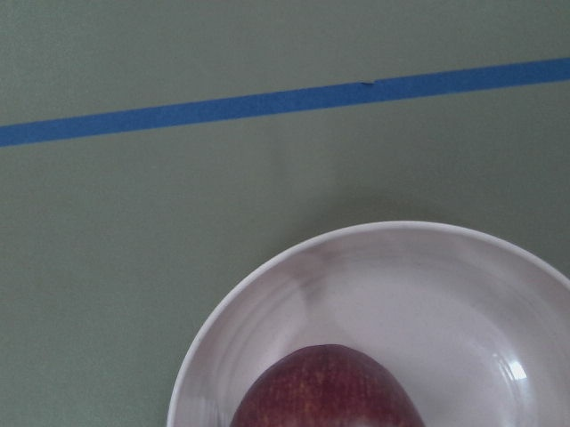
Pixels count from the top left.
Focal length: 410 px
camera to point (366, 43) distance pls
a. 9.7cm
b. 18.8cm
b. 18.8cm
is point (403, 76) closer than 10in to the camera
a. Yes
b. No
a. Yes
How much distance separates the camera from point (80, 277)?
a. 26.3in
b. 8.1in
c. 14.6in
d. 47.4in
b. 8.1in
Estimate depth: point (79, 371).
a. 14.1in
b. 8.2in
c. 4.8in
b. 8.2in
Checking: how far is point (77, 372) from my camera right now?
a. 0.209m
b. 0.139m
a. 0.209m
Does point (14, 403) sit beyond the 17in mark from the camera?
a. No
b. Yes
a. No
